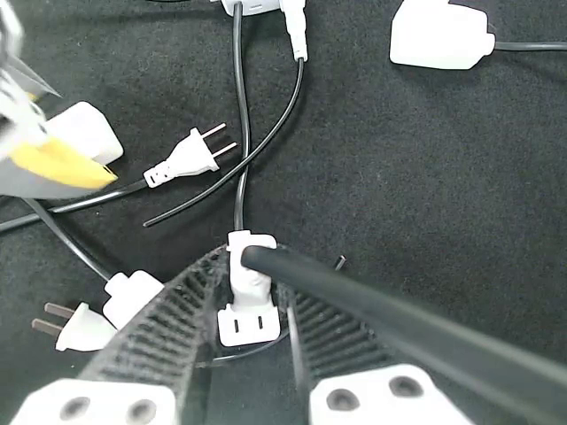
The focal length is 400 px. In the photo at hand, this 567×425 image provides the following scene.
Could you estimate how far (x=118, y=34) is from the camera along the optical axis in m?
0.238

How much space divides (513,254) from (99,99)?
0.811 ft

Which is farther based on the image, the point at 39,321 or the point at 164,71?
the point at 164,71

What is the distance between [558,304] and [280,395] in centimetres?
15.7

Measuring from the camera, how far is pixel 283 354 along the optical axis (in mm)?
211

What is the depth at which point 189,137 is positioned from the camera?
0.219 m

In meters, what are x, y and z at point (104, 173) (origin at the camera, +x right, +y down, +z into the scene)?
(-0.081, -0.015, 0.189)

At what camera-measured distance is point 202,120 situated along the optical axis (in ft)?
0.756

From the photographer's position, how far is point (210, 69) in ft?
0.772

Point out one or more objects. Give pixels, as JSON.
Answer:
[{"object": "black cable", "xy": [354, 305]}]

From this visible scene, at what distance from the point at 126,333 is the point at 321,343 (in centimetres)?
4.4

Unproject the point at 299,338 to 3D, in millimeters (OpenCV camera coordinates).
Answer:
(5, 31, 93)

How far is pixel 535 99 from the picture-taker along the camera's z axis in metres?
0.235

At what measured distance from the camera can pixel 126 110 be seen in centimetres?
23.1

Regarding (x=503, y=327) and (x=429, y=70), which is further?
(x=429, y=70)

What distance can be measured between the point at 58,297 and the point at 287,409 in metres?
0.134

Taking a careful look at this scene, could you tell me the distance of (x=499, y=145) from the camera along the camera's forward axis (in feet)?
0.758

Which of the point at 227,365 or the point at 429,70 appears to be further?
the point at 429,70
